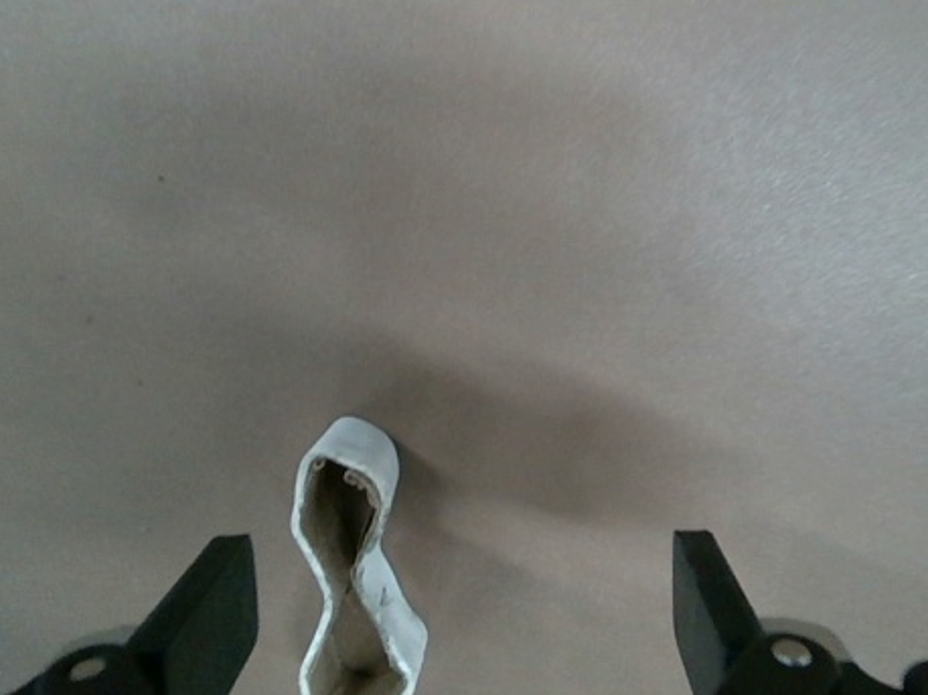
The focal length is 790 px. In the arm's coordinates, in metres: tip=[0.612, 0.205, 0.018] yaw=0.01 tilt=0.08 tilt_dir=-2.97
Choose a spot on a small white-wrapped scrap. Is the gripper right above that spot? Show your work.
Small white-wrapped scrap: at (359, 671)
Going straight down, the gripper lands at: (476, 508)
Error right in the image ≈ -0.028 m
Error up in the image ≈ -0.041 m
Image right, in the arm's axes = (cos(yaw), sin(yaw)) = (cos(0.01), sin(0.01)) = (1.000, 0.010)
Image up, in the arm's axes = (-sin(yaw), cos(yaw)) = (-0.010, 1.000)
Move = error right × image right + error up × image up = -0.028 × (1.000, 0.010) + (-0.041) × (-0.010, 1.000) = (-0.028, -0.041) m
New position = tip + move = (0.612, 0.205) + (-0.028, -0.041) = (0.584, 0.164) m
Distance to move = √((-0.028)² + (-0.041)²) = 0.050 m
Lined up (within 0.02 m)? 0.050 ≥ 0.02, so no
